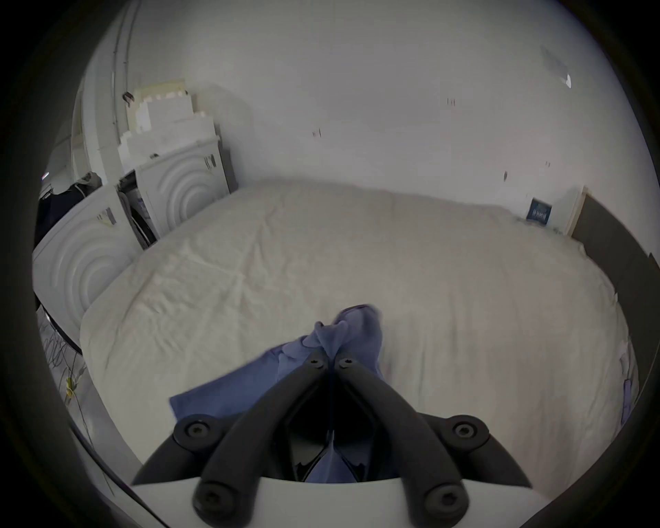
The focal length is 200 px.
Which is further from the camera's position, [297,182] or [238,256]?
[297,182]

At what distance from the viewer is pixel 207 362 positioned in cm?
26.6

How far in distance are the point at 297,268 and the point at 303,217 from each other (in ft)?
0.844

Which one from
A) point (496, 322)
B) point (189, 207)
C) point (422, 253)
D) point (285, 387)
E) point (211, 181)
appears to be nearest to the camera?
point (285, 387)

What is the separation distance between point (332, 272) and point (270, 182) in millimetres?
829

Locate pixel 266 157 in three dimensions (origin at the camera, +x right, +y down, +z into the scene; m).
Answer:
(-0.382, -0.638, 1.013)

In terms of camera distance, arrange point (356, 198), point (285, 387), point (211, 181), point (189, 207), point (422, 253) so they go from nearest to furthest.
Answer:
point (285, 387) → point (422, 253) → point (356, 198) → point (189, 207) → point (211, 181)

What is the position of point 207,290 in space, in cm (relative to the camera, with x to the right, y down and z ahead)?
(-28.6, 5.9, 39.3)

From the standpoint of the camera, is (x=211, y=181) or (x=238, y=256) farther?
(x=211, y=181)

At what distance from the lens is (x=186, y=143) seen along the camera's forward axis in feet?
2.348

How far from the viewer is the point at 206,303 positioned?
364mm

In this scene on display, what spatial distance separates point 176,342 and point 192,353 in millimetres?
55

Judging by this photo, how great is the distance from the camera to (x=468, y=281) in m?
0.379

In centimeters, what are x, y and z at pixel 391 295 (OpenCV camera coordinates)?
(11.8, 6.0, 36.6)

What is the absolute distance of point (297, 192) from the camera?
834mm

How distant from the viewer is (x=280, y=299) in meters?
0.373

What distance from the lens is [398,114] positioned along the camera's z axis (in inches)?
26.53

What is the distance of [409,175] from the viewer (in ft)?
2.755

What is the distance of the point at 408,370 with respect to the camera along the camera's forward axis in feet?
0.836

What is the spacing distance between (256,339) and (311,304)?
0.393ft

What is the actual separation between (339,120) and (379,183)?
378 mm

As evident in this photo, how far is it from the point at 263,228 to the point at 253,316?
331 mm

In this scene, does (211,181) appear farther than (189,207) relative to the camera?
Yes
